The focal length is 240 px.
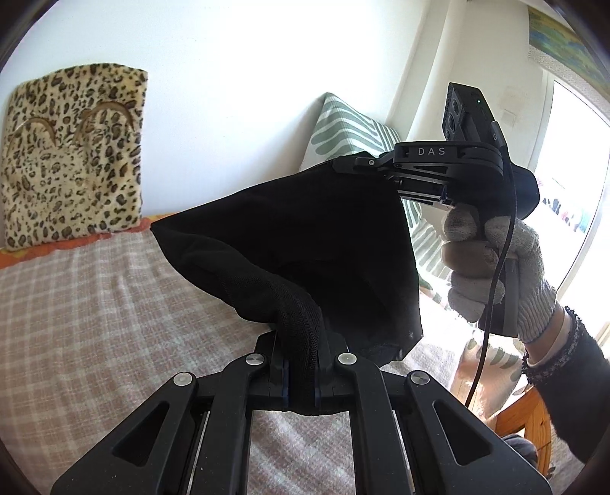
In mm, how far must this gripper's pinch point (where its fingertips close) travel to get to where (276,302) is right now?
29

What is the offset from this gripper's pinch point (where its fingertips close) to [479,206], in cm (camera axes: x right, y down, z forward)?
(12.9, -6.9, 0.2)

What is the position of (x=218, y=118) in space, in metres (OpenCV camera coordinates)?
(-0.217, -0.355, 0.515)

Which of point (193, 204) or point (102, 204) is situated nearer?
point (102, 204)

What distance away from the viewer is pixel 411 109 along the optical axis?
981mm

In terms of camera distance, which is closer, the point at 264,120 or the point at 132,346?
the point at 132,346

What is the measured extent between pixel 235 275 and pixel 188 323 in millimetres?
238

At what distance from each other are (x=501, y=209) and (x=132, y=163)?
0.558 m

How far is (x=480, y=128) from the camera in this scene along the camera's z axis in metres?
0.126

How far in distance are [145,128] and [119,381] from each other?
20.05 inches

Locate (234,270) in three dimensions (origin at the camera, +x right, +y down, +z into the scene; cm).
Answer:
(-3.4, 0.9, 11.7)

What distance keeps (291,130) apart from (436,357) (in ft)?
2.448

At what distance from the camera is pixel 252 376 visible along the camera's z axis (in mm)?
71

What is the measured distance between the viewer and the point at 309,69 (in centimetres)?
58.0

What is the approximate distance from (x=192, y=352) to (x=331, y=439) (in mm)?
211

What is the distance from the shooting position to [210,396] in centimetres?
6.2

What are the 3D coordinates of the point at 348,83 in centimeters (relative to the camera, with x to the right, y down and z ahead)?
(18.0, -65.6, 71.5)

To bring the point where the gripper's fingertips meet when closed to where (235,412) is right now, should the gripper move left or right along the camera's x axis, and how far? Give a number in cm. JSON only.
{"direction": "left", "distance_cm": 1.8}

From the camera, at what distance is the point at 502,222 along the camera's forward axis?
0.119 meters

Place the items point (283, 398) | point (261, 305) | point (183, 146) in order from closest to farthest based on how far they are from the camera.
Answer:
point (283, 398)
point (261, 305)
point (183, 146)

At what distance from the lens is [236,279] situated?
0.114 m

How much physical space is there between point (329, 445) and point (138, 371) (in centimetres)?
25.2

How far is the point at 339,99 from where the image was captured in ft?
2.280

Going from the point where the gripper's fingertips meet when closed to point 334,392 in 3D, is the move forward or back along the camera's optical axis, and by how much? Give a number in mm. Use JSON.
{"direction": "back", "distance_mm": 66}

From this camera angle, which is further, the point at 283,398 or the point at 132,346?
the point at 132,346

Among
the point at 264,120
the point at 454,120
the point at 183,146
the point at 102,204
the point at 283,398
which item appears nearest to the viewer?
the point at 283,398

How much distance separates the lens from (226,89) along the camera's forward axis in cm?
47.4
